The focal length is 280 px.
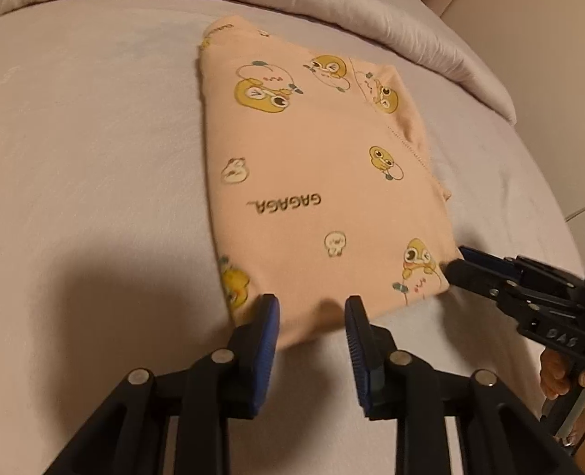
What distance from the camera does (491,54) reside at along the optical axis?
82.2cm

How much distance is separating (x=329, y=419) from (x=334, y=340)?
3.8 cm

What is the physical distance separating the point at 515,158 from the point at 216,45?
1.936 ft

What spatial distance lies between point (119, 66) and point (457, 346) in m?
0.303

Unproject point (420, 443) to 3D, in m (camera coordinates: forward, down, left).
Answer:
(0.043, 0.043, -0.026)

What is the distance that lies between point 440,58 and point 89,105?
53.6 centimetres

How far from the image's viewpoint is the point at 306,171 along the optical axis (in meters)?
0.132

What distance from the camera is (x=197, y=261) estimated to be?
12.2cm

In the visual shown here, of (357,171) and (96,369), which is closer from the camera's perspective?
(96,369)

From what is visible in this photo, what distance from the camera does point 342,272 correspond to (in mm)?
123

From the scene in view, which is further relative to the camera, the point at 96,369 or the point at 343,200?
the point at 343,200

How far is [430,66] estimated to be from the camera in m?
0.416

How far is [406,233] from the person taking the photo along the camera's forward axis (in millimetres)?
147

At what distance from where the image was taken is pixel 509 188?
32.5cm

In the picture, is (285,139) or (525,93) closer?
(285,139)

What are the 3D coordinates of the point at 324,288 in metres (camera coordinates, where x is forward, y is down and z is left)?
(0.118, 0.021, -0.013)

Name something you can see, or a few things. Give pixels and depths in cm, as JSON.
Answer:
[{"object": "peach garment", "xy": [315, 189], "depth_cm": 13.0}, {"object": "smooth mauve sheet", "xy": [84, 139], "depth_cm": 12.2}]

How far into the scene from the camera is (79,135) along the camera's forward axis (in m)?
0.122
